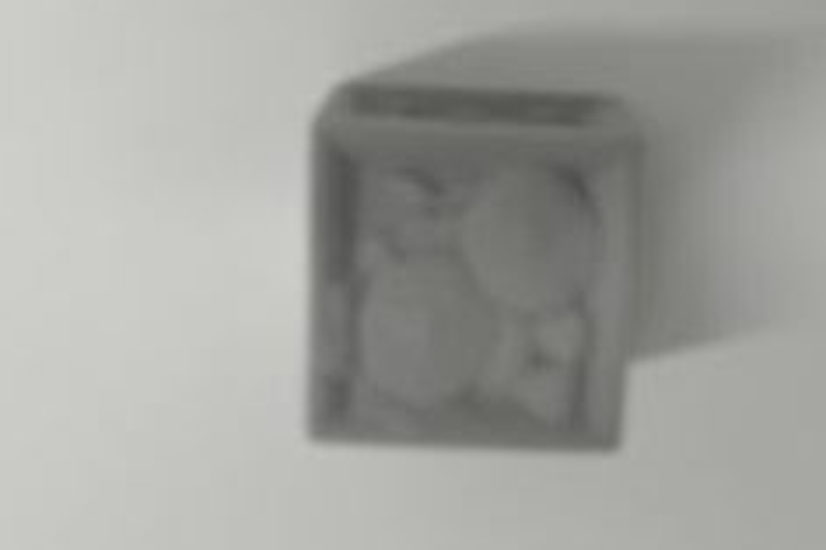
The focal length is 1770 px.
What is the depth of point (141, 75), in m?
0.332
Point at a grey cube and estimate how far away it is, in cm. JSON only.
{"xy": [477, 211], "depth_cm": 29.0}
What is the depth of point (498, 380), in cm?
29.6
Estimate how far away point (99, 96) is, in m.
0.333
